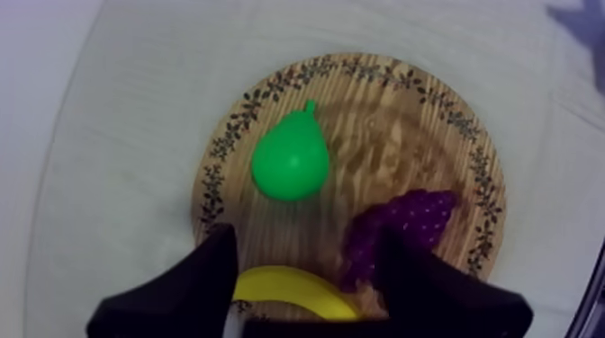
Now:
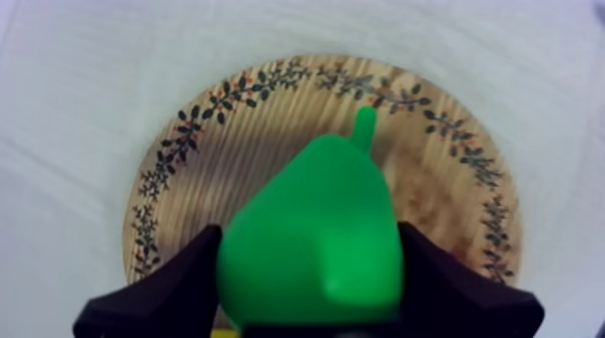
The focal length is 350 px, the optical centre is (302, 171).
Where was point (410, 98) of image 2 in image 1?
[406, 79]
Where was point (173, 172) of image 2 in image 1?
[238, 138]
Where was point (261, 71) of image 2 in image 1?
[303, 65]
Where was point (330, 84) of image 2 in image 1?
[351, 72]
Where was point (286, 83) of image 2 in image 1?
[321, 72]
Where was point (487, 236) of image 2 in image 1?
[475, 179]
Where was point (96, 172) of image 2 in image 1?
[171, 144]
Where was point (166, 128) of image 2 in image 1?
[234, 105]
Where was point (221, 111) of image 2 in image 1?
[275, 93]
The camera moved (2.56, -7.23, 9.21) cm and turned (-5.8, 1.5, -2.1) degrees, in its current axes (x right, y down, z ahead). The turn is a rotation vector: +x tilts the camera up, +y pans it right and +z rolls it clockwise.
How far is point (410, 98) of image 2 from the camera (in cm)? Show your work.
Same point in image 1: (406, 79)
Lens distortion: too large to triangulate
Depth ≈ 23.9 cm
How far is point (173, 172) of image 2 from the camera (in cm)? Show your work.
Same point in image 1: (238, 138)
Lens distortion: too large to triangulate
Depth ≈ 25.0 cm
